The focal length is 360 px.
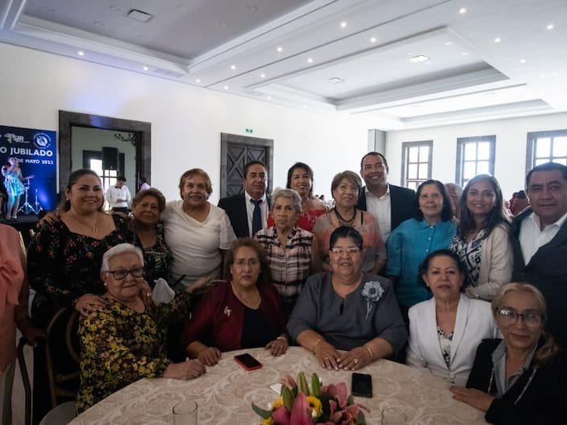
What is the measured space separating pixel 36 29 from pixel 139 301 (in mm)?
6295

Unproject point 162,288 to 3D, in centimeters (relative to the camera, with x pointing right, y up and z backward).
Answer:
(-79, -49, -241)

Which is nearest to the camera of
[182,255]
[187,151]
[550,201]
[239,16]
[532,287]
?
[532,287]

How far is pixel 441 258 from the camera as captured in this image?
1985mm

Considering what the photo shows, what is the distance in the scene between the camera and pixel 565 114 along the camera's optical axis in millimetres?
11341

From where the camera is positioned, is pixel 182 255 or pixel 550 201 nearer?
pixel 550 201

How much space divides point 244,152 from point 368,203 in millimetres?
7386

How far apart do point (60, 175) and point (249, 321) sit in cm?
687

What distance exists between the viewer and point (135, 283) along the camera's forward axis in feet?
6.11

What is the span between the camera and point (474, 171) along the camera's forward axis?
13.3 metres

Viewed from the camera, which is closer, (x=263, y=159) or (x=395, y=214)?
(x=395, y=214)

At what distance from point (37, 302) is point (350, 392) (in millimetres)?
1766

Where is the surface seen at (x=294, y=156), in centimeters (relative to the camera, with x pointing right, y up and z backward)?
(36, 179, -1163)

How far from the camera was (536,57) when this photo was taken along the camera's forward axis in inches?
262

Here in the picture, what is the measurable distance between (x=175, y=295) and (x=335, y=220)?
132 cm

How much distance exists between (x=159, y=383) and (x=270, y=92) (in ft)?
31.0

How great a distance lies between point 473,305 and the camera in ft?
6.19

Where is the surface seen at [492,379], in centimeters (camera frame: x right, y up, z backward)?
(94, -75, -160)

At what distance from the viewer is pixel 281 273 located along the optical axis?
101 inches

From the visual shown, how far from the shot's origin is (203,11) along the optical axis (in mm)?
5602

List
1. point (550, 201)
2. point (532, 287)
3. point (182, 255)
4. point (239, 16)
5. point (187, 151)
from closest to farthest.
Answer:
point (532, 287) → point (550, 201) → point (182, 255) → point (239, 16) → point (187, 151)

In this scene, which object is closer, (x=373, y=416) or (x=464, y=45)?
(x=373, y=416)

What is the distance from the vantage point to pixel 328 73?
8.75 meters
